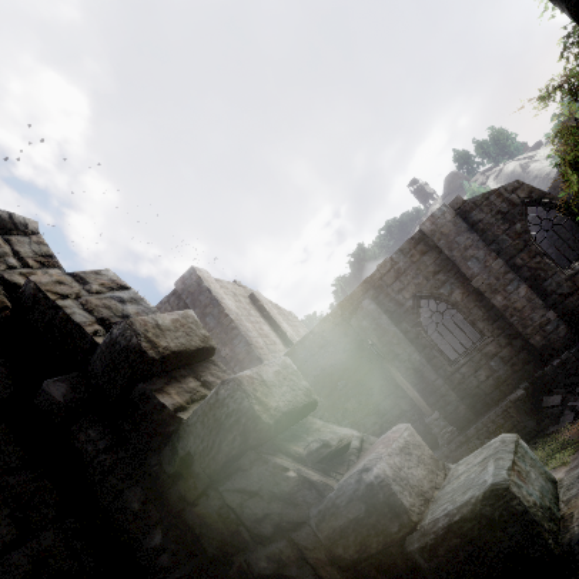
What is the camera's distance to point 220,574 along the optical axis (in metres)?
3.12

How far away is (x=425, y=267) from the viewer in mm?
18071

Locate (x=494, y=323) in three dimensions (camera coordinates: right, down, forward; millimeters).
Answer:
(7856, 1300, 16905)

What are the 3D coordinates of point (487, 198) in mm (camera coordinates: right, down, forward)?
(7699, -3478, 17552)

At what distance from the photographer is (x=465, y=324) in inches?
1202

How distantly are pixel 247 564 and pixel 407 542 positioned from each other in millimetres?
1224

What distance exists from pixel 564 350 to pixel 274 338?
13.6m

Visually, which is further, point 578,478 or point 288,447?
point 288,447

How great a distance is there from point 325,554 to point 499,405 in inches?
566

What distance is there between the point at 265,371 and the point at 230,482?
0.79m

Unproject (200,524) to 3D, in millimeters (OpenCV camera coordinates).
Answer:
(-632, 1682, 3187)

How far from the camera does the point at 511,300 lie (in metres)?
16.5

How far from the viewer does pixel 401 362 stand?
1767cm

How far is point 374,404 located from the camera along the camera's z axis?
1819 cm

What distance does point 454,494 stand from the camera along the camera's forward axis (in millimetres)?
2434

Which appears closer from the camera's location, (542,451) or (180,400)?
(180,400)

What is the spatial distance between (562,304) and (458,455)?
267 inches

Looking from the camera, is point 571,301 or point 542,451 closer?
point 542,451

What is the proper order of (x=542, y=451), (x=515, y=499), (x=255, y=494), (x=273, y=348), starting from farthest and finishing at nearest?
(x=273, y=348), (x=542, y=451), (x=255, y=494), (x=515, y=499)

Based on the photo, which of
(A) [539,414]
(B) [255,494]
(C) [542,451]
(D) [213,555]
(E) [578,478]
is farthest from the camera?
(A) [539,414]

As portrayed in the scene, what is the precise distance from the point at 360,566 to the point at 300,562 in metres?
0.42

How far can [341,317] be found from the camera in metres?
19.1

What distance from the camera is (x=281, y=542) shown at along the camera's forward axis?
2.83 meters
